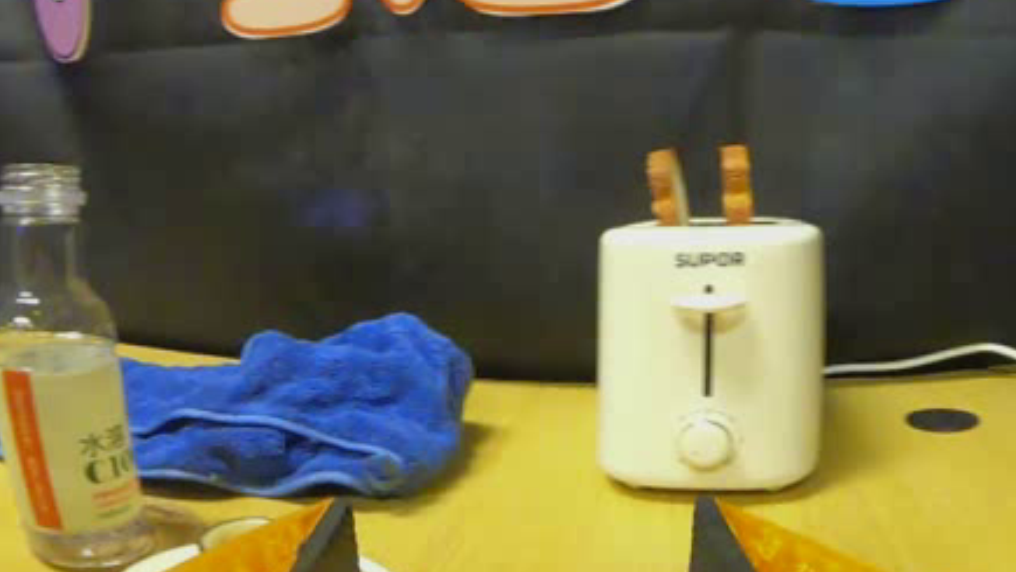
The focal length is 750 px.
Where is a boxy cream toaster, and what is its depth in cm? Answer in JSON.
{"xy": [711, 283], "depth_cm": 39.4}
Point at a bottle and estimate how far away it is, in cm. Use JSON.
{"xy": [45, 325], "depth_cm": 26.3}
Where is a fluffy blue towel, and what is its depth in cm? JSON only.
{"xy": [307, 419], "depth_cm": 41.0}
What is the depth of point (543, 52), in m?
0.652
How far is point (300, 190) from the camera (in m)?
0.699
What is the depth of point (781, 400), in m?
0.387
